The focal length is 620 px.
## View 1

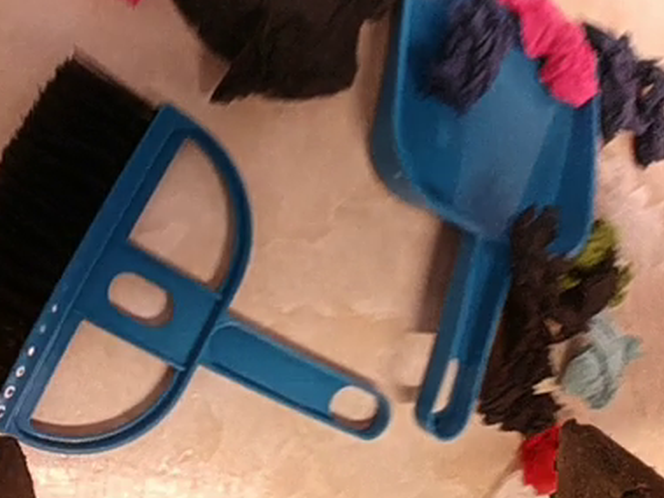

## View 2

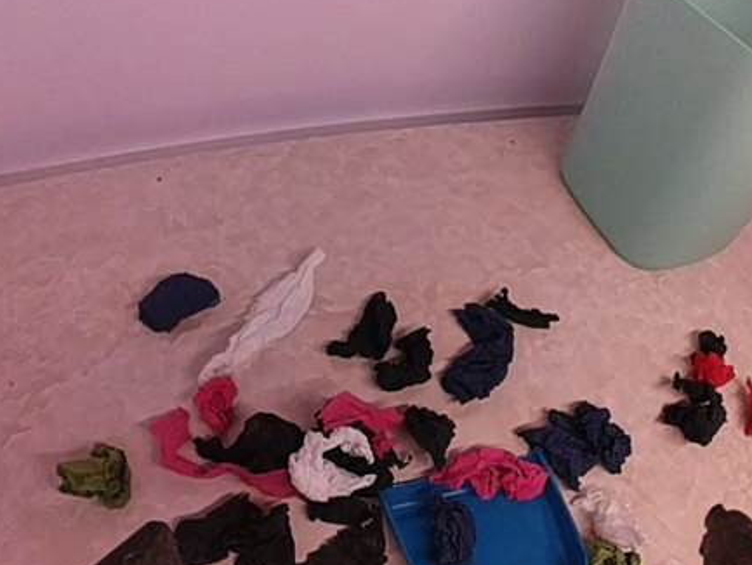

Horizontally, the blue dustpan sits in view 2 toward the right.
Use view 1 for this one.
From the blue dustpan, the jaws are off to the left as seen in the photo.
